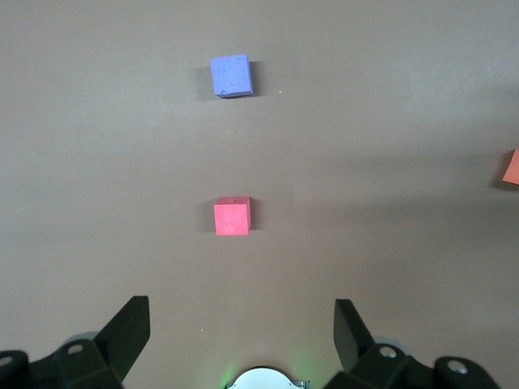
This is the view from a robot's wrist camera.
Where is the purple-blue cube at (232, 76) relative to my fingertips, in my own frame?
4.0 cm to the left, then 23.1 cm up, then 37.6 cm forward
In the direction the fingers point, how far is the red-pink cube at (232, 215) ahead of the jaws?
roughly 41.2 cm
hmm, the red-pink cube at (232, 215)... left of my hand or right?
left
